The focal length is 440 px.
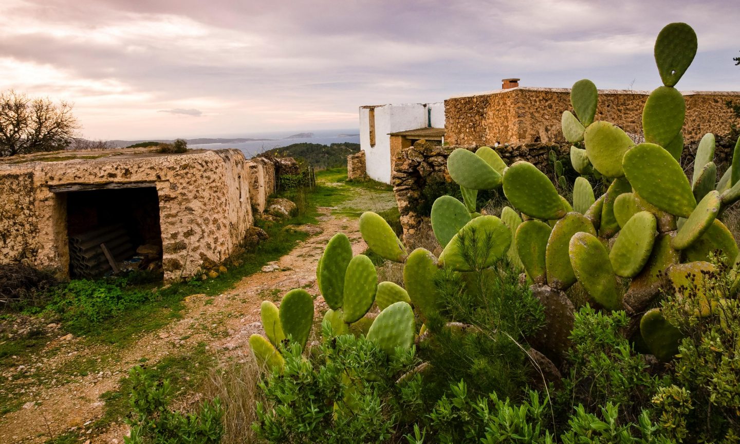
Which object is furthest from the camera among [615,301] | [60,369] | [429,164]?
[429,164]

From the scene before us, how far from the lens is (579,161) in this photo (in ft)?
10.5

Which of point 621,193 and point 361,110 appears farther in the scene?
point 361,110

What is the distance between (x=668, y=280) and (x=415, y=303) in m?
1.09

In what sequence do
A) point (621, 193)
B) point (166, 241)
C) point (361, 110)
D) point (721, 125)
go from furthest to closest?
point (361, 110) > point (721, 125) > point (166, 241) > point (621, 193)

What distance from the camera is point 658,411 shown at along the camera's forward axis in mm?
1265

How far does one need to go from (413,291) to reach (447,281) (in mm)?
314

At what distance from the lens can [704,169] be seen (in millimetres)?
2223

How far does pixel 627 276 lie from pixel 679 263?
21cm

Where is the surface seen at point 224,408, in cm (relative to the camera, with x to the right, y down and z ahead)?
(-68, 88, 205)

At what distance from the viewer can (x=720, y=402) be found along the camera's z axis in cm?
111

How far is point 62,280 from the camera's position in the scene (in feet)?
17.0

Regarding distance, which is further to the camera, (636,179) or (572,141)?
(572,141)

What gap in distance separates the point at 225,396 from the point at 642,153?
2.25 m

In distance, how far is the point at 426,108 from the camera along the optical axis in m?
15.5

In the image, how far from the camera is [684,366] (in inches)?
49.5

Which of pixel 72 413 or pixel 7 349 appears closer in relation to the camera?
pixel 72 413

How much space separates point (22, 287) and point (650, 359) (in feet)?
18.9

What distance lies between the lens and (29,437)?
8.71 feet

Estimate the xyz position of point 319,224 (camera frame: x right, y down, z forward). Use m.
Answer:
(-1.01, 0.06, 8.71)

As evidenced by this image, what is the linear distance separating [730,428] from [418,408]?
83cm

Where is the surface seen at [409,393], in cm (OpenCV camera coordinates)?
(12, 54, 137)

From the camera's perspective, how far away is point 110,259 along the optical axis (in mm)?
5980
